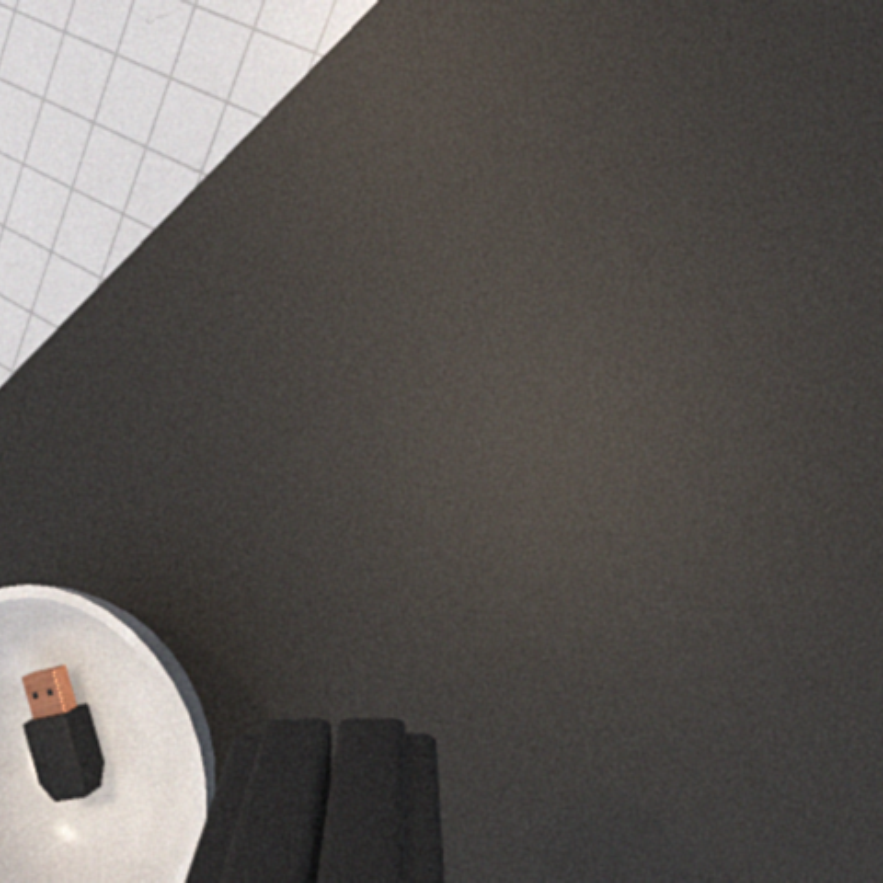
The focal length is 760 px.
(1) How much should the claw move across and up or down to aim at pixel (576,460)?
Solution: Right by 48 millimeters, then up by 28 millimeters
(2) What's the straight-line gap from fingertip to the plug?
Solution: Approximately 127 millimeters
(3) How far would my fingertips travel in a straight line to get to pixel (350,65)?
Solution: Approximately 152 millimeters
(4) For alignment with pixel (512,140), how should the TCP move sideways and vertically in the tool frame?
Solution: Right by 33 millimeters, then up by 95 millimeters
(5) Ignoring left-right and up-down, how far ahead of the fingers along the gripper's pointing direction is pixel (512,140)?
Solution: Approximately 85 millimeters
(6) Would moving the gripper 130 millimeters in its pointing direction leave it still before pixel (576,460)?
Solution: No
